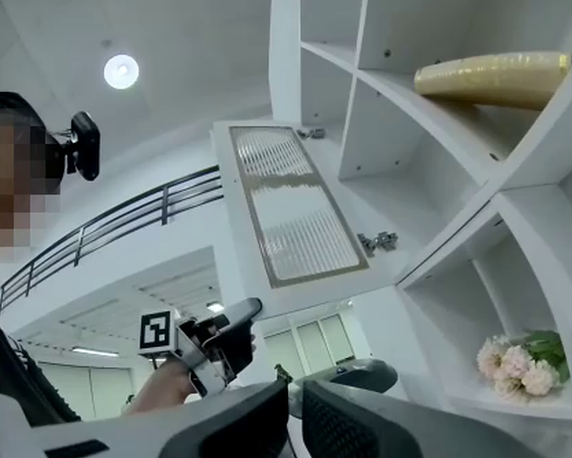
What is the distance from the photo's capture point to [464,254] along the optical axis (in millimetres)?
283

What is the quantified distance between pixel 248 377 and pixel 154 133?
4144mm

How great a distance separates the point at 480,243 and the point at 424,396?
3.019 ft

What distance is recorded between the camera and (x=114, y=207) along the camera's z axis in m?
2.681

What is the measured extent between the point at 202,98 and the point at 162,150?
120.6 centimetres

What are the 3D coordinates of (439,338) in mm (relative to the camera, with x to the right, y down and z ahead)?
(314, 205, 316)

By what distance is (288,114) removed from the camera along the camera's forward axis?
1910mm

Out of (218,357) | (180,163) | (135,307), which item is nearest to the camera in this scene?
(218,357)

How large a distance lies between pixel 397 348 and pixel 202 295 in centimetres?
309.3

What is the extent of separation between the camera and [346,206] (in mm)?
525

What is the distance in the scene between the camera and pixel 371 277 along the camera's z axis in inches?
16.16

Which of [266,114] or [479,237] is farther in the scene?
[266,114]

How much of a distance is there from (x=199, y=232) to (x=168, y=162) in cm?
228.0

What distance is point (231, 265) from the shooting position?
1.803m

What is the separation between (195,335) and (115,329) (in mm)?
4553

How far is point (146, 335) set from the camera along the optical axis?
0.234 m

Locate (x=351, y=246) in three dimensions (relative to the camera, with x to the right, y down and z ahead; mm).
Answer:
(150, 36, 457)

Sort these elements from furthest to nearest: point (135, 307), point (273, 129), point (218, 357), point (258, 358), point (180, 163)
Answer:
point (180, 163)
point (135, 307)
point (258, 358)
point (273, 129)
point (218, 357)

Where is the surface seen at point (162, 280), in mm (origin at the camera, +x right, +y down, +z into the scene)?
(-1707, 641, 2543)

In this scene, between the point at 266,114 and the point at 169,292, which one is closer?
the point at 169,292

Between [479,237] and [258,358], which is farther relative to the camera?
[258,358]

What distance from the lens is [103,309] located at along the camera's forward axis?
2.450 metres

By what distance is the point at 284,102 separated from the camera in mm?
1902
